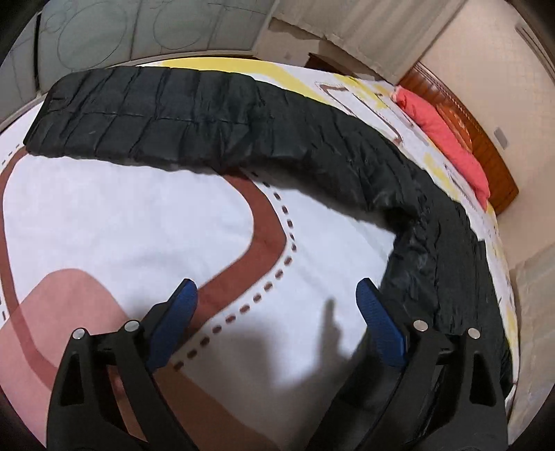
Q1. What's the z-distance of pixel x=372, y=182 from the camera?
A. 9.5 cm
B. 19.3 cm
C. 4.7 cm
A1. B. 19.3 cm

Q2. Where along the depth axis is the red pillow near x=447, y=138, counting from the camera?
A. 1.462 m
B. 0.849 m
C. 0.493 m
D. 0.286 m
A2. B. 0.849 m

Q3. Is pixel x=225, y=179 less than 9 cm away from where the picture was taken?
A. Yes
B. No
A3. B. No

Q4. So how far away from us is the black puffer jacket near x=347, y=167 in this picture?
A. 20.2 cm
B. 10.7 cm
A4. A. 20.2 cm

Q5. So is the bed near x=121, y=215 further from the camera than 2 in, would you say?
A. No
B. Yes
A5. B. Yes

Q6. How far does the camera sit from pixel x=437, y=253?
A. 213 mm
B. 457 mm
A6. A. 213 mm

